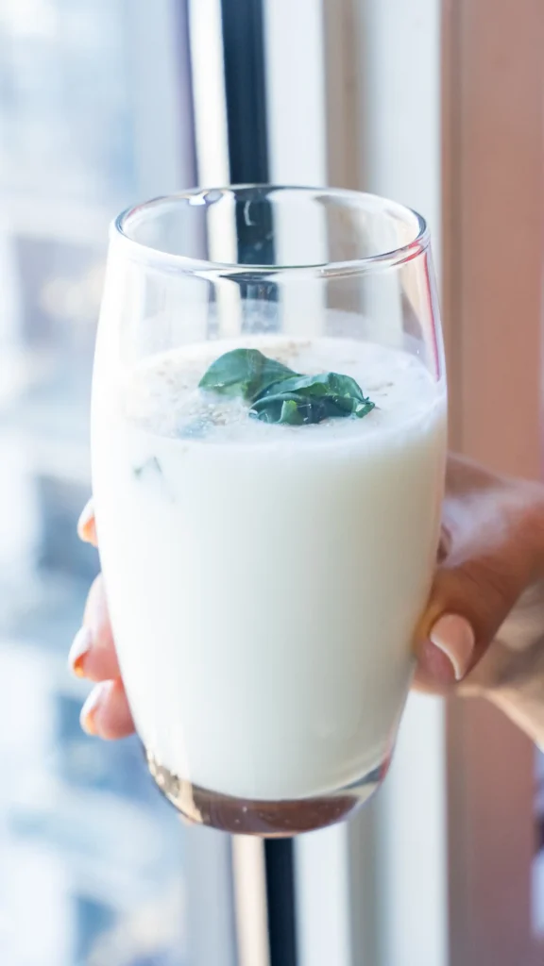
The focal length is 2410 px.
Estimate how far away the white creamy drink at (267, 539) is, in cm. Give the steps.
Edges: (267, 335), (267, 802)
Actual size ≈ 10.1 cm
Size in the image = 802 - 335 = 467 px
Depth = focal length × actual size / size in the image = 2410 × 10.1 / 467 = 52.1 cm
